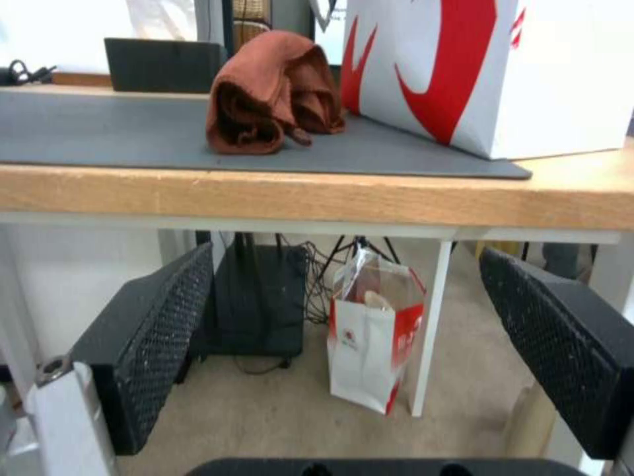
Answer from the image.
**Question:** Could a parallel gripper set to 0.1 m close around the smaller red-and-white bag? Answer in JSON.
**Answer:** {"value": false}

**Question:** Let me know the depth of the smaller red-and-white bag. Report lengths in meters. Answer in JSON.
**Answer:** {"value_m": 1.007}

